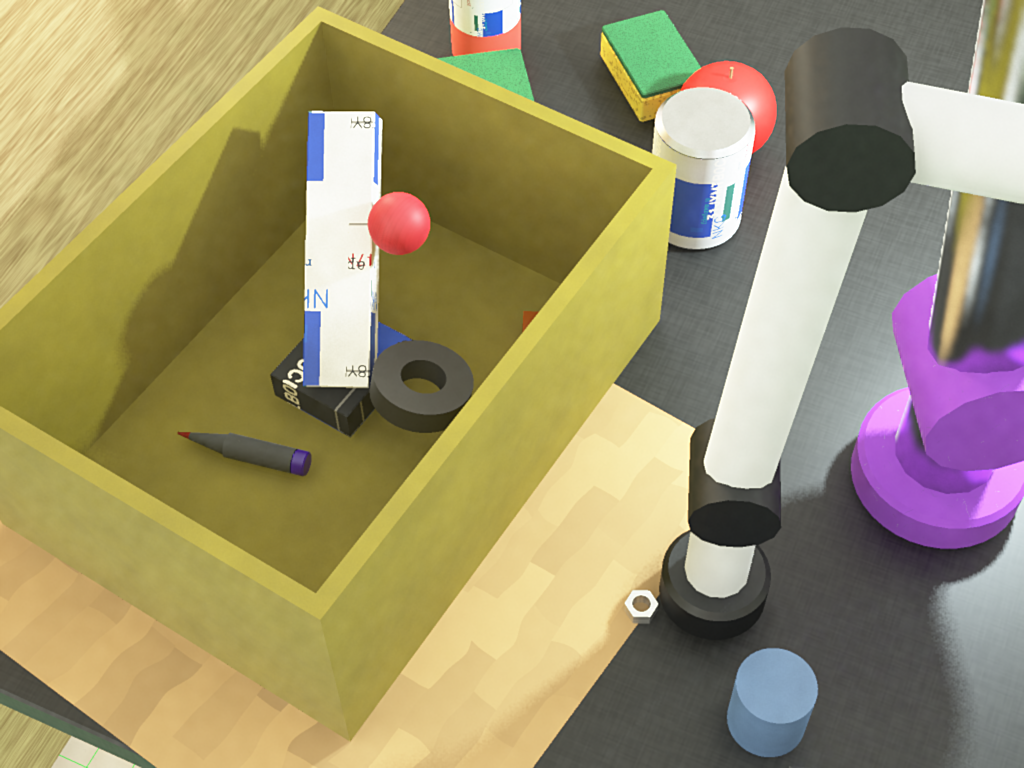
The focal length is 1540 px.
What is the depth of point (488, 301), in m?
1.179
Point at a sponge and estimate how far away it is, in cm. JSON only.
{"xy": [647, 60], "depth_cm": 128.9}
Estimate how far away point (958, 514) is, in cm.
102.9
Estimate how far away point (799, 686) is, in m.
0.939
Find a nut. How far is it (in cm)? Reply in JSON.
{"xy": [642, 598], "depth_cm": 102.7}
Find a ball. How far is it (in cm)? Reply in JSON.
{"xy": [398, 223], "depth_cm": 103.4}
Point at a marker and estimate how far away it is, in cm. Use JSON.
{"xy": [255, 451], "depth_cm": 108.1}
